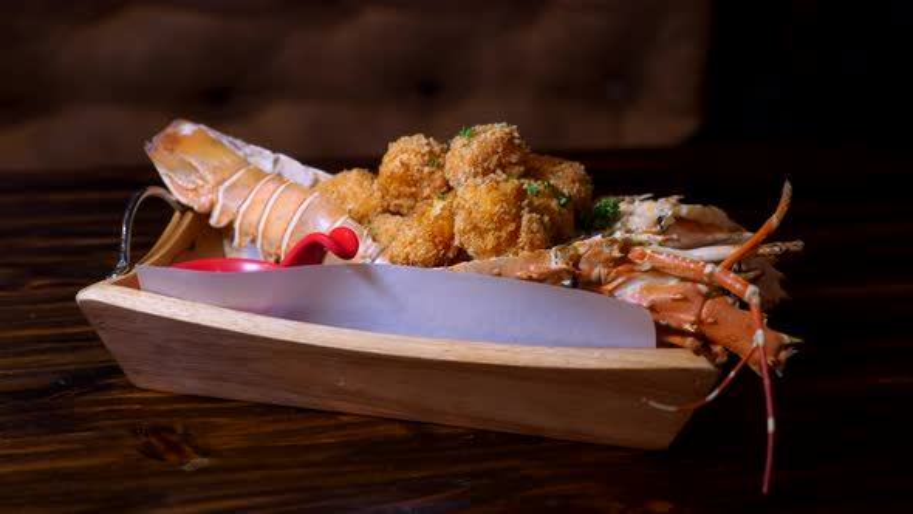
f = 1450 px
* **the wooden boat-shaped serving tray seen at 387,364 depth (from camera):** 69.6 cm
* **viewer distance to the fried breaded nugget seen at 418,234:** 76.8 cm
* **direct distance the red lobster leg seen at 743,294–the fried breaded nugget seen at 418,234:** 18.2 cm
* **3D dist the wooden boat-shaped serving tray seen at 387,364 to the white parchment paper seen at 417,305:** 3.7 cm
